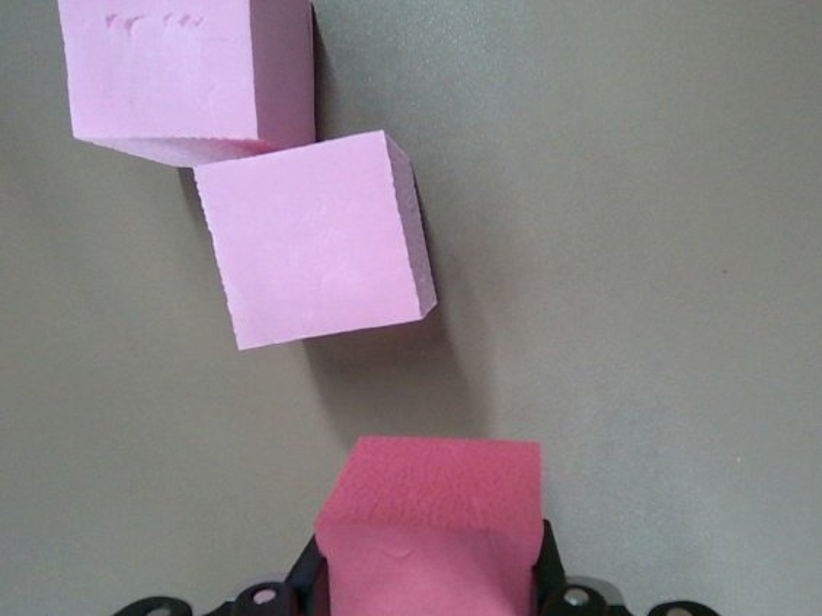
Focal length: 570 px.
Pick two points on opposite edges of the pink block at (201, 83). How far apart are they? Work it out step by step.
Real span ≈ 8.1 cm
Edge pixels: (69, 83), (313, 83)
Apparent span = 313 − 69 = 244 px
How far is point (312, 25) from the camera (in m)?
0.22
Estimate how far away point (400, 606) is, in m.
0.14
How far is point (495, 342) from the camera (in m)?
0.24
